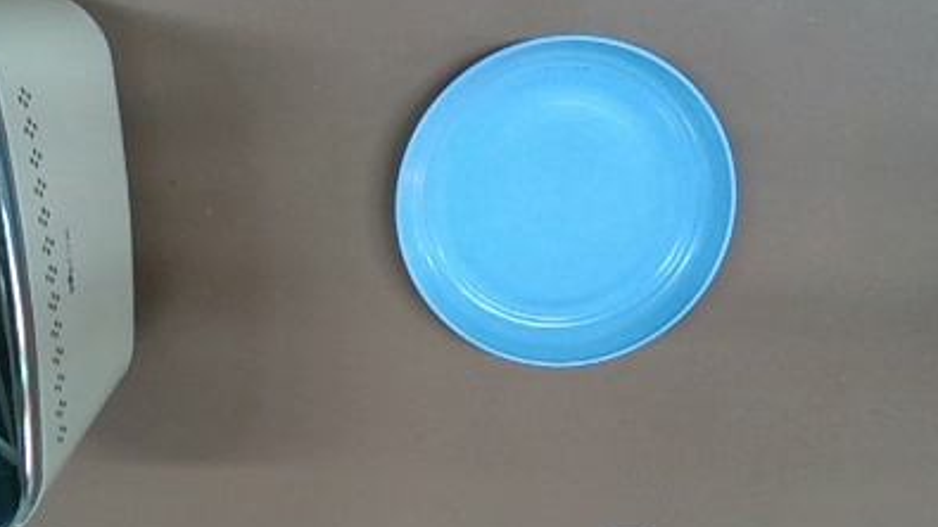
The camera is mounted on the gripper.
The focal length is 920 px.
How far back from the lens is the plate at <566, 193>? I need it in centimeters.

~55.1 centimeters

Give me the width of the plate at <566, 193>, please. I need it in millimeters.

~198 millimeters

